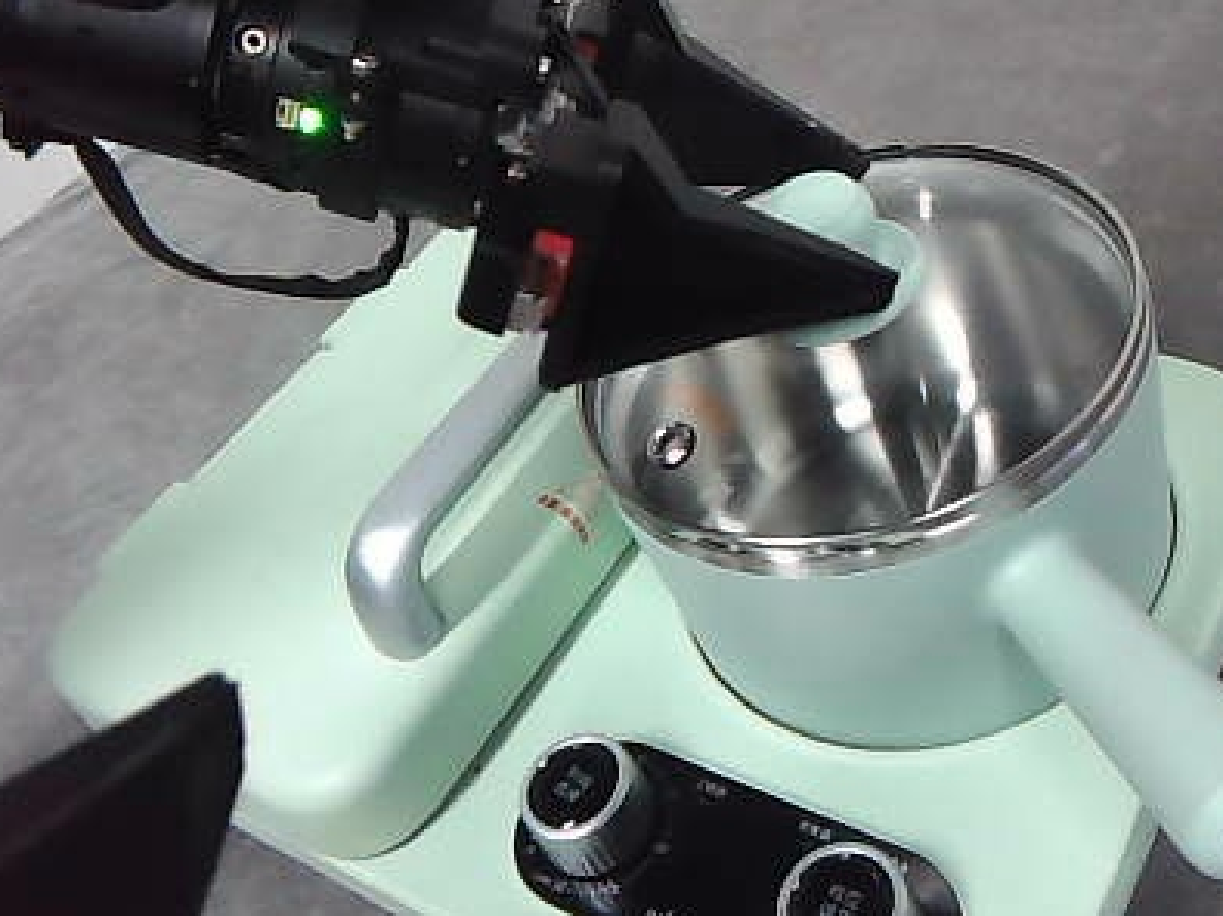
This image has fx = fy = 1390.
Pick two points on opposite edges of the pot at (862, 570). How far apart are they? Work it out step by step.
Real span ≈ 13.4 cm
Edges: (680, 605), (1168, 492)
Span in the image = √((1168 - 680)² + (605 - 492)²) = 501 px
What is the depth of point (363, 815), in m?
0.395
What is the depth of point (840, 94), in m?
0.737
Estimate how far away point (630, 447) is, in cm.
38.3
